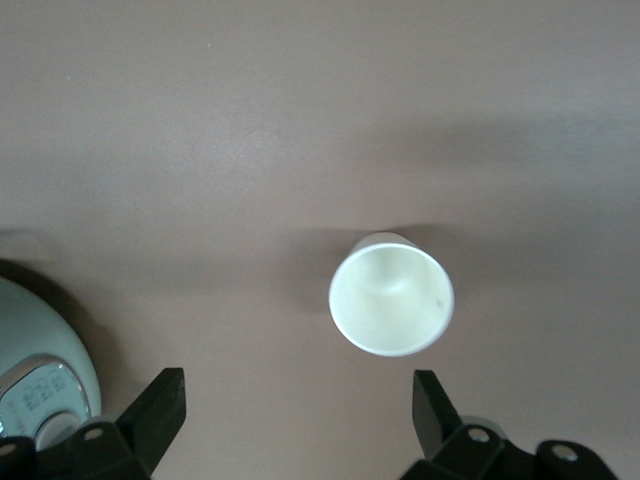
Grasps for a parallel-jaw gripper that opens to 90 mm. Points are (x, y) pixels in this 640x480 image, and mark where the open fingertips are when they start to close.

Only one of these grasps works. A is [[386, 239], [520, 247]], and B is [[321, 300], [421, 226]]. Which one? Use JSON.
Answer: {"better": "B", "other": "finger_hits_object"}

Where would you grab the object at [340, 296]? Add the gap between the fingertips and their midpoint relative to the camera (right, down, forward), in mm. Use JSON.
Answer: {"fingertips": [[330, 277], [438, 256]], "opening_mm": 90, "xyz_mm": [50, 19, 321]}

